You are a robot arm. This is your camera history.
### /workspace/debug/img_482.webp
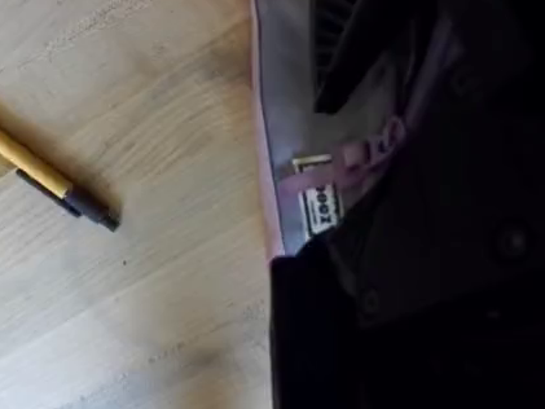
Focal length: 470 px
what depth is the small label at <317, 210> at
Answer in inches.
approx. 7.8in
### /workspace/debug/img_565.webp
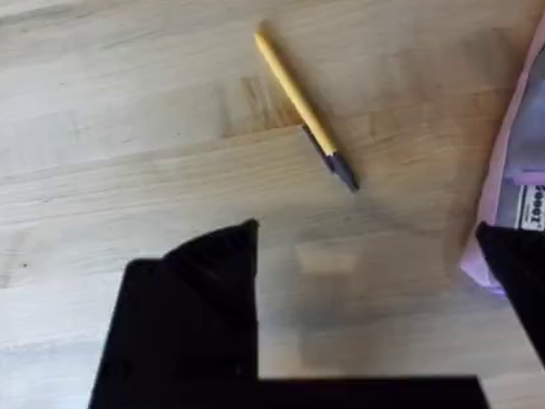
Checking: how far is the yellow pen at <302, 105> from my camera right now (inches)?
approx. 14.3in
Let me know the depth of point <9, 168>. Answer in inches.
approx. 15.4in
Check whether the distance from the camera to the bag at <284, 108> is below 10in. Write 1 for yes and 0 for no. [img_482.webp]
1
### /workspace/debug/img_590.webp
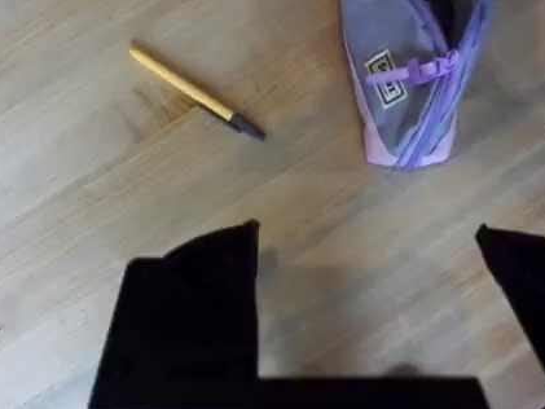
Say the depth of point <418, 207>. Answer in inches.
approx. 15.8in
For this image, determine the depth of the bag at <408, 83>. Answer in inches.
approx. 13.9in
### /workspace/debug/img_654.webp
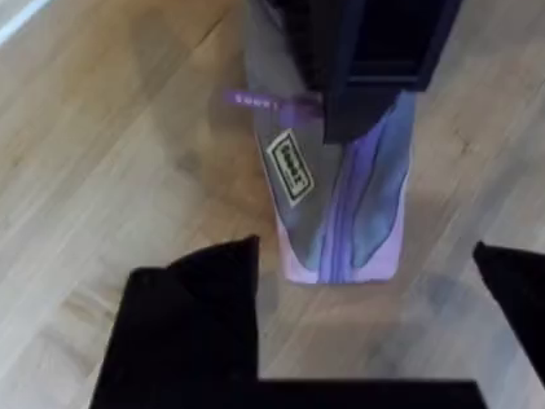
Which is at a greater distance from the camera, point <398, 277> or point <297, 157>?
point <398, 277>
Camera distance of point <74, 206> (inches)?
approx. 13.2in
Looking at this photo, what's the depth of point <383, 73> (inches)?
approx. 5.7in
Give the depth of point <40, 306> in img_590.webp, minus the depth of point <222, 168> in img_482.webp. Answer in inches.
4.9in
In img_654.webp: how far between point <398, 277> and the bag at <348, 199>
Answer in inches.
approx. 3.3in
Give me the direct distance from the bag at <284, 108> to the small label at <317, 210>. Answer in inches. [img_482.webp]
approx. 1.8in
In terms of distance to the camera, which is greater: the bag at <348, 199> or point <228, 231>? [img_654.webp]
point <228, 231>
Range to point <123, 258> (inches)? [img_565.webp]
approx. 14.8in
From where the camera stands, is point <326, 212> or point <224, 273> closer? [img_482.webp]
point <326, 212>
